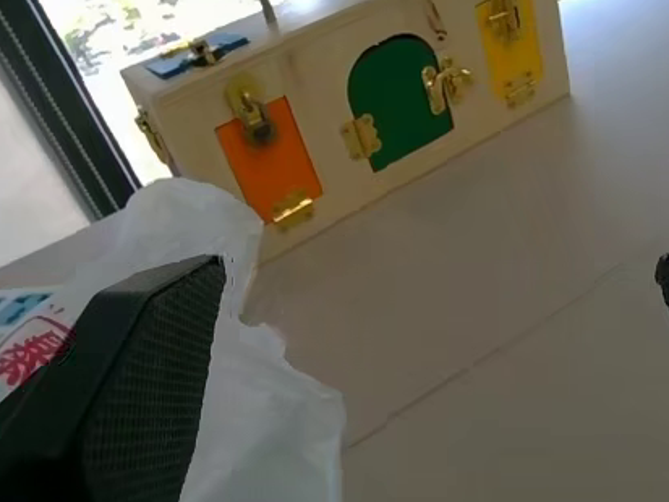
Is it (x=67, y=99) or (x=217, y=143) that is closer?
(x=217, y=143)

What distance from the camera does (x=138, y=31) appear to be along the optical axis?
90.7cm

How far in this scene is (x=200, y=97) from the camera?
15.38 inches

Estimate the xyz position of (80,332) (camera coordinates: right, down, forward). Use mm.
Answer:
(-28, 9, 74)

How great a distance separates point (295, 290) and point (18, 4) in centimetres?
52.0

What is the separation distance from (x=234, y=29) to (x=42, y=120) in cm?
39.3

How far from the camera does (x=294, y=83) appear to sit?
41.8 cm

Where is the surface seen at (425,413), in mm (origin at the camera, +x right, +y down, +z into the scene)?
(42, 75, 291)

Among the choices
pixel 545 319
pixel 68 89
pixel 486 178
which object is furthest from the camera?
pixel 68 89

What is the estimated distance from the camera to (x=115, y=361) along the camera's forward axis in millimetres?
69

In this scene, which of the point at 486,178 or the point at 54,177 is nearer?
the point at 486,178

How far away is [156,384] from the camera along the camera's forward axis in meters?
0.08

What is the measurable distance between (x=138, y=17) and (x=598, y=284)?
785 mm

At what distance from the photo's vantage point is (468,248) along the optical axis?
39.0cm

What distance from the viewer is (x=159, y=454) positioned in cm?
7.9

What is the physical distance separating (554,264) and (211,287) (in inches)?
11.05

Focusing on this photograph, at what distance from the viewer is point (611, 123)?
45.5 centimetres

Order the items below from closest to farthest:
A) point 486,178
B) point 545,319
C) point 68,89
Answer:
1. point 545,319
2. point 486,178
3. point 68,89

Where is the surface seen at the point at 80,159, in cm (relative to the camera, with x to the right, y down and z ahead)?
(-30.5, -11.0, 79.1)

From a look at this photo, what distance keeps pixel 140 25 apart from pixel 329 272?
64.1 cm

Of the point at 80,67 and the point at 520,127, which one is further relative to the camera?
the point at 80,67

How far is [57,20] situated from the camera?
84.1 centimetres

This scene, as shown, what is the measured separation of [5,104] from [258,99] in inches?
18.41
